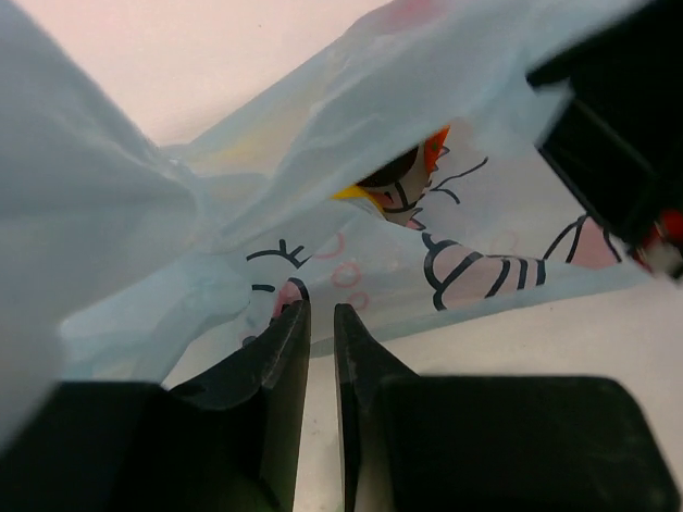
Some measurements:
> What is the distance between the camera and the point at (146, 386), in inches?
About 1.4 in.
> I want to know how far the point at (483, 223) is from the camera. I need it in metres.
About 0.338 m.
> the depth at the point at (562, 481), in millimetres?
About 30 mm.
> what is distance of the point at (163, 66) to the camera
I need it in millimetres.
About 348 mm.
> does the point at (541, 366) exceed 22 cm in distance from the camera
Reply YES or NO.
YES.
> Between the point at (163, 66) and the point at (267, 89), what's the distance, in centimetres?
About 8.8 cm.
